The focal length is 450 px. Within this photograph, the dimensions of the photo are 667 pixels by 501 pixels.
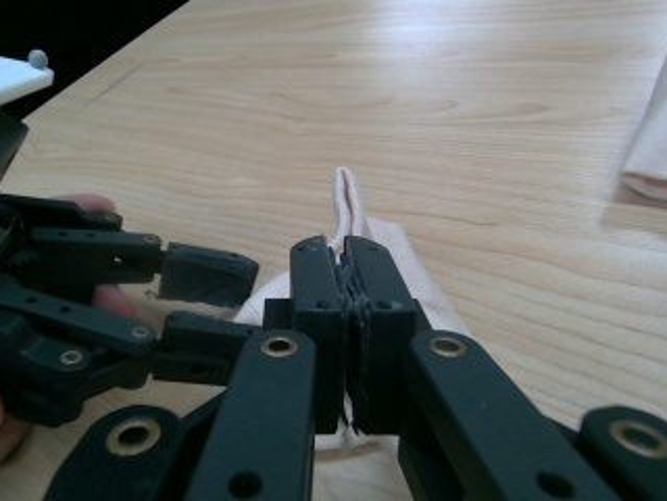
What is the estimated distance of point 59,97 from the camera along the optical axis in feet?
1.494

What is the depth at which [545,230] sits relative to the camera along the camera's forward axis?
19.9 centimetres

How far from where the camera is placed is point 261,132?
308 millimetres

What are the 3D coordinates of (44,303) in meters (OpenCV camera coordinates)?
(-0.084, 0.016, 0.126)

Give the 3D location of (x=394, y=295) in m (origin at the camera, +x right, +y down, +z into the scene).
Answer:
(0.011, 0.008, 0.081)

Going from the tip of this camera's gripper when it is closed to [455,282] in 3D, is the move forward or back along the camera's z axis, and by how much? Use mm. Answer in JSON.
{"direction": "forward", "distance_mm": 78}

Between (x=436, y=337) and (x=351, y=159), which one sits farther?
(x=351, y=159)

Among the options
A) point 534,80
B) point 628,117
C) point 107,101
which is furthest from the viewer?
point 107,101

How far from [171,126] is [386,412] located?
326 mm

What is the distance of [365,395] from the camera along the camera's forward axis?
0.077m

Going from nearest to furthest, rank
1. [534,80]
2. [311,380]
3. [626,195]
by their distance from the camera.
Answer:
[311,380]
[626,195]
[534,80]

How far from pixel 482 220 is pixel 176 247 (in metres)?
0.135

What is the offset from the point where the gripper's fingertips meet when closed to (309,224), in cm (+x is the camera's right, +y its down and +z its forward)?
(-1.3, -2.0, 12.2)

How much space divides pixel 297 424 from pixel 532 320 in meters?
0.142

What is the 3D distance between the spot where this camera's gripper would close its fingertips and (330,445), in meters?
0.068

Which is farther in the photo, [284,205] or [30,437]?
[284,205]

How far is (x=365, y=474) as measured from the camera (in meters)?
0.143

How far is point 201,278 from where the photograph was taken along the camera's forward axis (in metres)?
0.189

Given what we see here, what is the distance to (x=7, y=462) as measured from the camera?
0.176 metres

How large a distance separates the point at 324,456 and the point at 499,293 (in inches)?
3.60

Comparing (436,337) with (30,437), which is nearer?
(436,337)

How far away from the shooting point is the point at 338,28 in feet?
1.320

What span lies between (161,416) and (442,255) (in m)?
0.163

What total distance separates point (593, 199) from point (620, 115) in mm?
65

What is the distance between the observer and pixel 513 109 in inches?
10.32

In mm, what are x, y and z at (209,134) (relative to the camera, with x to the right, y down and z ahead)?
(-90, -84, 324)

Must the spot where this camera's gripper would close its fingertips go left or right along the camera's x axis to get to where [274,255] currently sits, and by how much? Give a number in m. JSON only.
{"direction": "left", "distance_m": 0.030}
